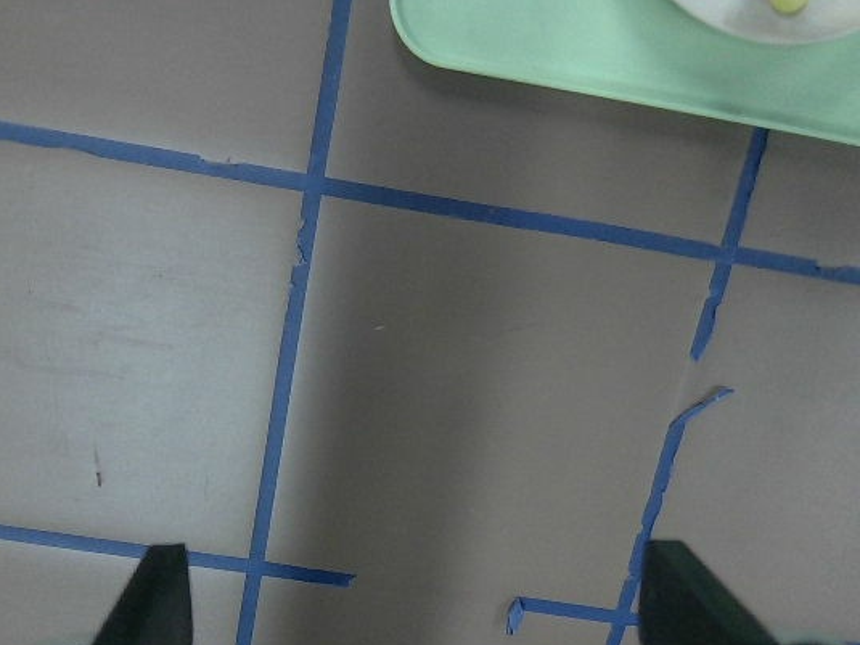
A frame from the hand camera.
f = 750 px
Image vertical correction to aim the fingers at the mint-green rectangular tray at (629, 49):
Up.
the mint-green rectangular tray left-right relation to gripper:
Right.
